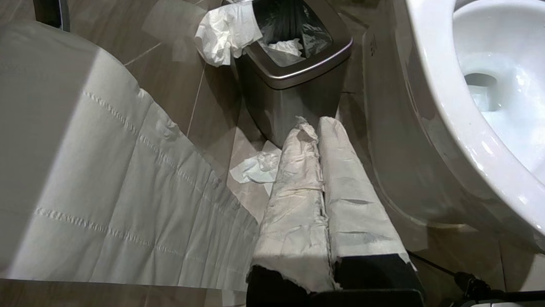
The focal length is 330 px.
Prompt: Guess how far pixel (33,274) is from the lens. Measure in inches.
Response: 4.9 inches

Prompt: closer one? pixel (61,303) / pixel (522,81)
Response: Pixel (61,303)

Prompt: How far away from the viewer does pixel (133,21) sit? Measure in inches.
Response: 13.3 inches

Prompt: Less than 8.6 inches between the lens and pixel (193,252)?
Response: No

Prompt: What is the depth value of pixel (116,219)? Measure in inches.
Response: 6.7 inches

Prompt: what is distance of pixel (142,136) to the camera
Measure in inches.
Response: 7.4 inches

